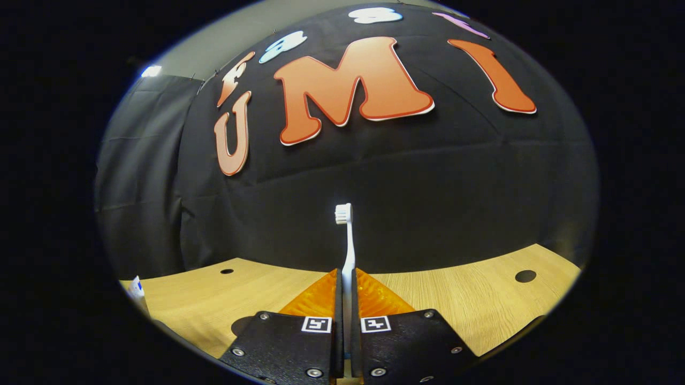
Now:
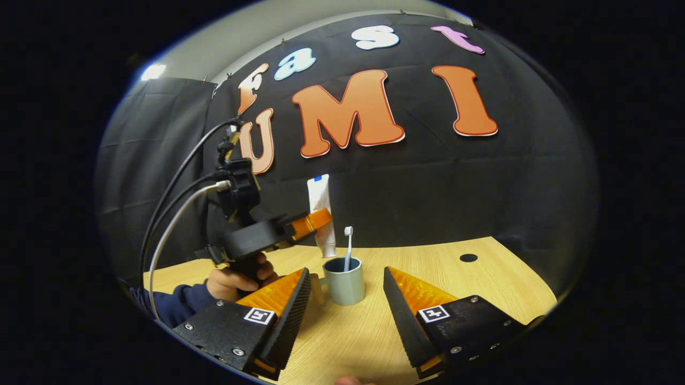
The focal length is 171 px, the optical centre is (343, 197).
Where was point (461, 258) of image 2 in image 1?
[517, 277]
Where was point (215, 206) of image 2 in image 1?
[190, 216]
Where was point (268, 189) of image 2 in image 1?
[243, 194]
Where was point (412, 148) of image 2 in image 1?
[446, 124]
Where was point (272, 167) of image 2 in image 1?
[247, 163]
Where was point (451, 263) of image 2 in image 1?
[506, 286]
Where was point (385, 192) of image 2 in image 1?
[410, 191]
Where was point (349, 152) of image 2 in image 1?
[350, 132]
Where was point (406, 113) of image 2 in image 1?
[430, 78]
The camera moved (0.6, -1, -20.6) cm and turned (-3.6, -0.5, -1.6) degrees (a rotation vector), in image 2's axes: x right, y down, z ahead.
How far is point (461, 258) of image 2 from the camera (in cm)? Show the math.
In image 1: (517, 277)
Lens distortion: too large to triangulate
Depth ~ 37.3 cm
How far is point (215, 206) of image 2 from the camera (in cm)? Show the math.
In image 1: (190, 216)
Lens distortion: too large to triangulate
Depth ~ 78.2 cm
